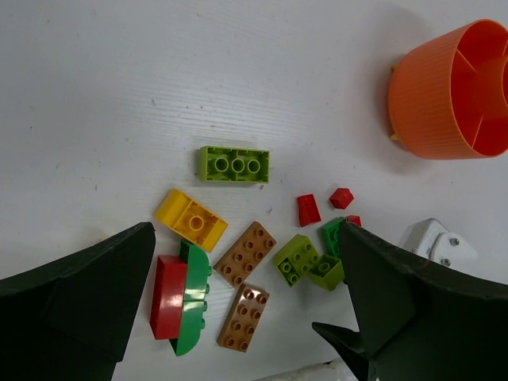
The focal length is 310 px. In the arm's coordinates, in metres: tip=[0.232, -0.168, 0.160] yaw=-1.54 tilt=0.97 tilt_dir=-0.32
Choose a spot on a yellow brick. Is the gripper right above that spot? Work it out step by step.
Yellow brick: pixel (178, 212)
Going straight down, the gripper lands at: (181, 214)
Offset right in the image ≈ -0.001 m
Offset up in the image ≈ 0.002 m
Image right, in the arm's axes = (cos(yaw), sin(yaw)) = (cos(-1.54), sin(-1.54)) = (0.031, -1.000)
Image up, in the arm's axes = (-sin(yaw), cos(yaw)) = (1.000, 0.031)
Move = offset right · image right + offset up · image up = -0.001 · (0.031, -1.000) + 0.002 · (1.000, 0.031) = (0.002, 0.001) m
Target = tip + move = (0.232, -0.168) + (0.002, 0.001) = (0.234, -0.167) m
Length of the move = √(0.002² + 0.001²) = 0.002 m
Lined up (within 0.02 m)? 0.002 < 0.02, so yes
